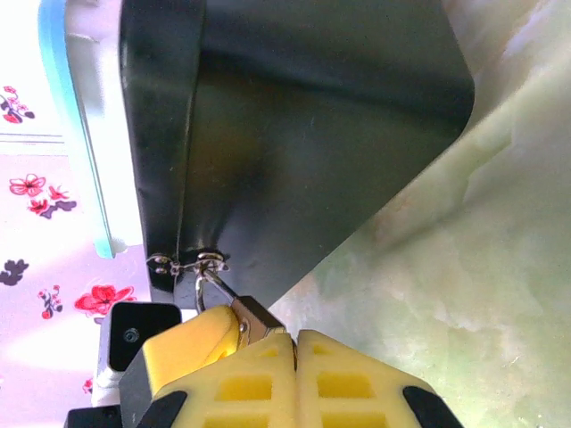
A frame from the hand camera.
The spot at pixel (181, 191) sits 0.111 m from the camera.
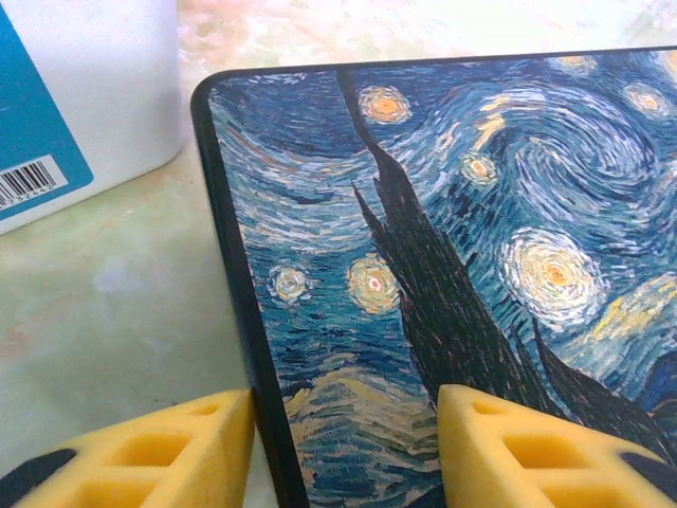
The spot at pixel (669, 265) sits 0.121 m from the camera.
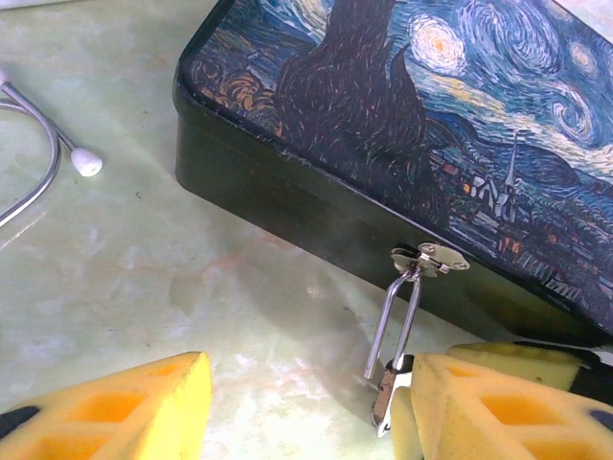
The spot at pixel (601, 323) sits 0.161 m from the camera.
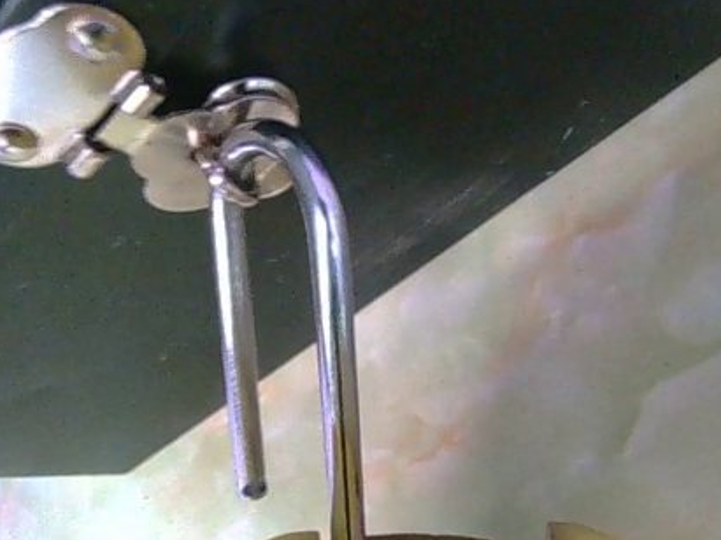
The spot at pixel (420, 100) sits 0.096 m from the camera.
